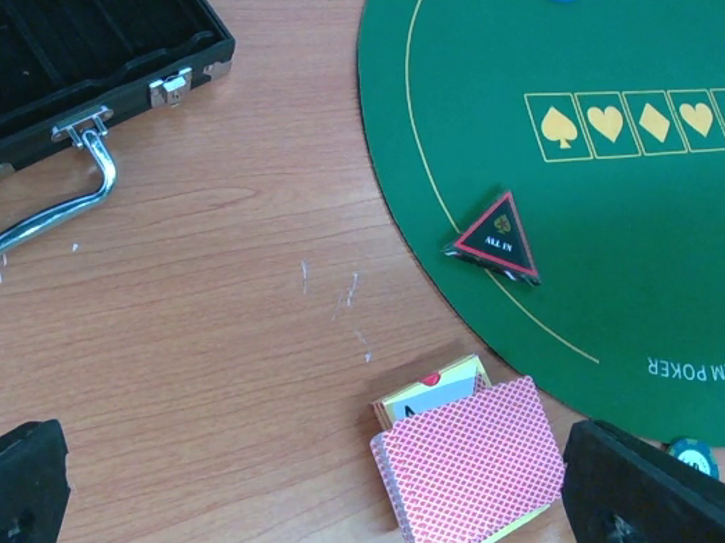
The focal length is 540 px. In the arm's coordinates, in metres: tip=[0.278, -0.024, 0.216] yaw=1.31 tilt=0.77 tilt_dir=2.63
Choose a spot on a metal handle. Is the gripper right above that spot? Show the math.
Metal handle: pixel (57, 216)
Spot straight below the gripper: (225, 439)
Offset right in the picture ≈ -0.096 m
Offset up in the picture ≈ 0.114 m
Picture right, in the arm's axes = (cos(yaw), sin(yaw)) = (cos(1.31), sin(1.31)) = (0.258, 0.966)
Picture up, in the arm's axes = (-sin(yaw), cos(yaw)) = (-0.966, 0.258)
Move = offset right * picture right + offset up * picture up = -0.096 * (0.258, 0.966) + 0.114 * (-0.966, 0.258) = (-0.135, -0.063) m
New position = tip + move = (0.278, -0.024) + (-0.135, -0.063) = (0.143, -0.087) m
Distance to move = sqrt((-0.135)^2 + (-0.063)^2) = 0.149 m
Lined up (within 0.02 m)? 0.149 >= 0.02, so no
